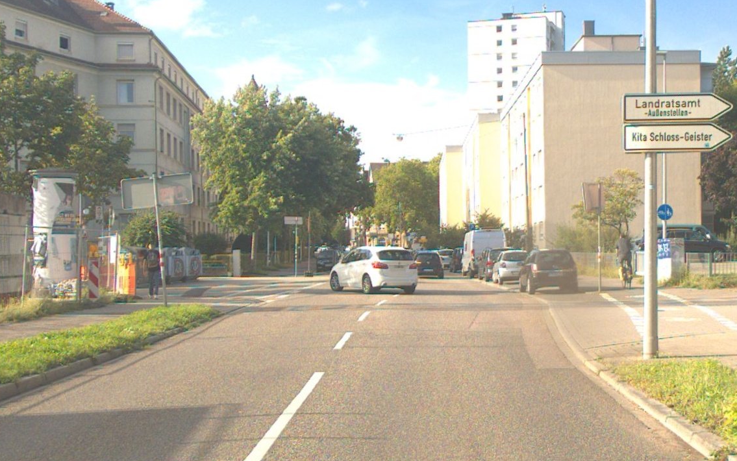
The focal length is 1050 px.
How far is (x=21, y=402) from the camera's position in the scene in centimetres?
1201

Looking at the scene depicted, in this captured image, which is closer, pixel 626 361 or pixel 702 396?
pixel 702 396

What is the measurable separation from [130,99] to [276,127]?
833 inches

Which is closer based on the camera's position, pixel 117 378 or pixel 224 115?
pixel 117 378

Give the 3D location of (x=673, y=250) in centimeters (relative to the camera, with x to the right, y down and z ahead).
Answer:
(1070, 68, 3617)

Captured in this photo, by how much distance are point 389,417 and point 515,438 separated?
1.48m

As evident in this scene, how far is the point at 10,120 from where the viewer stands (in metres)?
36.6

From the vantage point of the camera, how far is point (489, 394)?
1119 centimetres

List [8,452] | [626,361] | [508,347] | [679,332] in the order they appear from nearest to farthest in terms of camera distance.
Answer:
[8,452] < [626,361] < [508,347] < [679,332]

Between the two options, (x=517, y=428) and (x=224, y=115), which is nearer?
(x=517, y=428)

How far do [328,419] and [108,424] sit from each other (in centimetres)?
205

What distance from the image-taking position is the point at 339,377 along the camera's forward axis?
12741 mm

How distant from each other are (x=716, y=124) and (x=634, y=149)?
1.09 metres

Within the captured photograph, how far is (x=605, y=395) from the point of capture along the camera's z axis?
11.1 meters

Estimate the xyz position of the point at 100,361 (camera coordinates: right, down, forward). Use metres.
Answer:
(-3.93, 1.84, 15.75)

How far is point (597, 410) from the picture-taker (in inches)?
400

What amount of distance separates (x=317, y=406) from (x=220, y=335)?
34.3ft

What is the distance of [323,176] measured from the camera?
212 ft

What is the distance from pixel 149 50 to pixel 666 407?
7041cm

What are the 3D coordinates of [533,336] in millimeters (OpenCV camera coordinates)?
(2747, 1686, 17288)

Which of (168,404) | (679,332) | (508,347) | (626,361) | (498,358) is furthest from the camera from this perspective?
(679,332)

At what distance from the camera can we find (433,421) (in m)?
9.58

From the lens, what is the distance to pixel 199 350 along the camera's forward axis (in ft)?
56.7
